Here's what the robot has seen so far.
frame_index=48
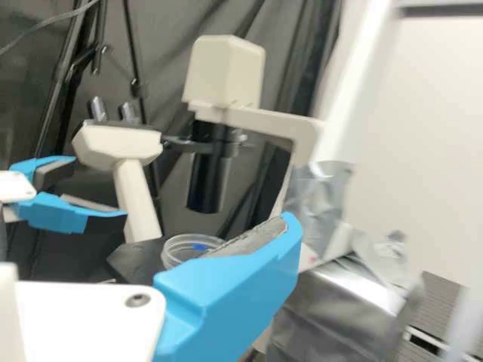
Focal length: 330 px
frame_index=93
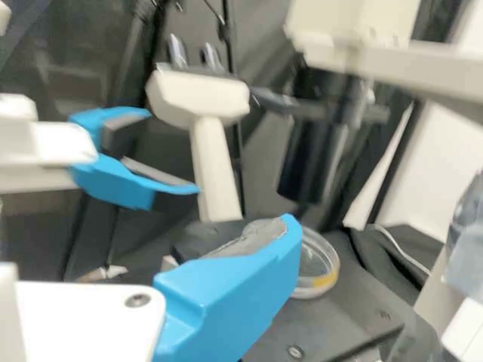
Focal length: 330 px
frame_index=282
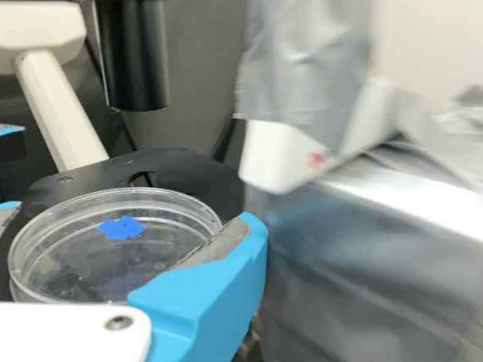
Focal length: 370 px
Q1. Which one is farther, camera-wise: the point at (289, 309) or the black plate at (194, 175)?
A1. the black plate at (194, 175)

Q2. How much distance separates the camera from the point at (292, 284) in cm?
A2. 17.0 cm

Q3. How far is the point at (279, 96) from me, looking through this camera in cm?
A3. 13.1 cm

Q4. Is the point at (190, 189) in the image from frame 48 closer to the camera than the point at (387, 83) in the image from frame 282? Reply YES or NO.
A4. NO

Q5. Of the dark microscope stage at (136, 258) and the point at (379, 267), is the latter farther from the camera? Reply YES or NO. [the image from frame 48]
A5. NO

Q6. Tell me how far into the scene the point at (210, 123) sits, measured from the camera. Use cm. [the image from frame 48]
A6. 36.2 cm

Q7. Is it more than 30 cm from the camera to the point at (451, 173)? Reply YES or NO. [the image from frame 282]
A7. NO

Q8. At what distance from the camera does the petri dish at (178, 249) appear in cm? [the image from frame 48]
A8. 44.7 cm

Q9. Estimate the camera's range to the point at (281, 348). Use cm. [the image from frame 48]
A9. 28.5 cm

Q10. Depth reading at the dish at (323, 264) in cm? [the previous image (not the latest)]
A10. 33.2 cm

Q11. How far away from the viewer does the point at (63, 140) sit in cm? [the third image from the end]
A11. 81.2 cm

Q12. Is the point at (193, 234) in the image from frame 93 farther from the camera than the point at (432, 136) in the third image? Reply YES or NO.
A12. YES

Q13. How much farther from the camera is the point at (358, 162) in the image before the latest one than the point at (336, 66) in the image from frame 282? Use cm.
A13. 91.5 cm

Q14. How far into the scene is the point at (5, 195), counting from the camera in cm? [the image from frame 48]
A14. 35.6 cm

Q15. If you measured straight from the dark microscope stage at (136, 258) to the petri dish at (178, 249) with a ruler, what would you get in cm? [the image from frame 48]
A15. 5.6 cm

